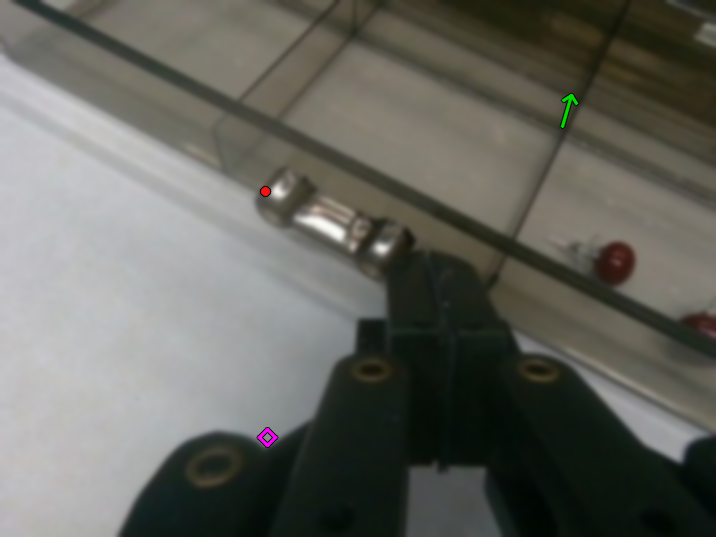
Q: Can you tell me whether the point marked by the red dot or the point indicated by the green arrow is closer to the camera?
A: The point marked by the red dot
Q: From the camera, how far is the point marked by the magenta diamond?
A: 101 mm
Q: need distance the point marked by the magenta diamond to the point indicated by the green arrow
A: 135 mm
